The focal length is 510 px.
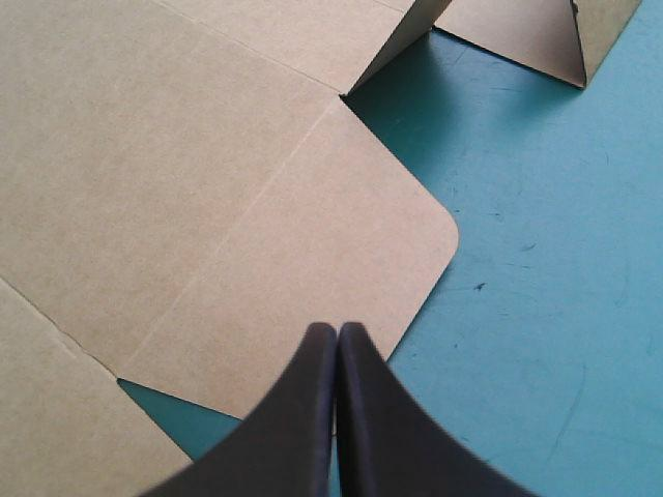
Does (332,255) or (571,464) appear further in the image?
(332,255)

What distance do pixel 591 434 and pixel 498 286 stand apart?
0.237ft

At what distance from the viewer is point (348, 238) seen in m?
0.26

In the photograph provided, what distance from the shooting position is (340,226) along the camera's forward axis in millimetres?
267

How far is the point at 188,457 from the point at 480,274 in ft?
0.52

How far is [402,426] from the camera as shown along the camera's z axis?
0.254 ft

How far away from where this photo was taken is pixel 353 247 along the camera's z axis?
0.26m

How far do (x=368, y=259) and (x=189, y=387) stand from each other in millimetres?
103

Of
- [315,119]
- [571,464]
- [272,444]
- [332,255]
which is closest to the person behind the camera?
[272,444]

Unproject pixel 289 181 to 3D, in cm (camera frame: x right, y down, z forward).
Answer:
(-2.2, -2.4, 28.1)

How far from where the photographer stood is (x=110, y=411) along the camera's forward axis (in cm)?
22.9

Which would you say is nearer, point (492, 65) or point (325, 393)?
point (325, 393)

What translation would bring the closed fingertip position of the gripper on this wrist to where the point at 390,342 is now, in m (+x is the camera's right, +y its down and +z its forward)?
(0.026, 0.022, 0.115)

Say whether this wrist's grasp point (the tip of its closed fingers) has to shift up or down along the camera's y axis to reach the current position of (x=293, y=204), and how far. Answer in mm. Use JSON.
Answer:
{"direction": "up", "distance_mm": 43}

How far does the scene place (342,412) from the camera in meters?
0.10

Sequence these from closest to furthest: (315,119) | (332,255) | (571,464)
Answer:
(571,464)
(332,255)
(315,119)

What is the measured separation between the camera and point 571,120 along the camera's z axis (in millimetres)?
293

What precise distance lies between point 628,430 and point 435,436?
18.9cm

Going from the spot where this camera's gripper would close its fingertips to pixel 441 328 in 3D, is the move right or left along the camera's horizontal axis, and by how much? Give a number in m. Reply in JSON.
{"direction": "right", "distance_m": 0.051}

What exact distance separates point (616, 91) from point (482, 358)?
18.2cm

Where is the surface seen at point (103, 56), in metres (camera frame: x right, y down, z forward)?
(-0.146, -0.108, 0.331)

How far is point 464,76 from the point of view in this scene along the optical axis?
314 millimetres

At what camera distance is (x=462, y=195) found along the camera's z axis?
0.901ft

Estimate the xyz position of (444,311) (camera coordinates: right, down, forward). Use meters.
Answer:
(0.055, 0.041, 0.245)

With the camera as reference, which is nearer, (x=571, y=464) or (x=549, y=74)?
(x=571, y=464)

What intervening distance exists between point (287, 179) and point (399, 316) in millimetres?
97

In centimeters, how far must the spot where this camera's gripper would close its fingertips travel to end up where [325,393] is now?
3.5
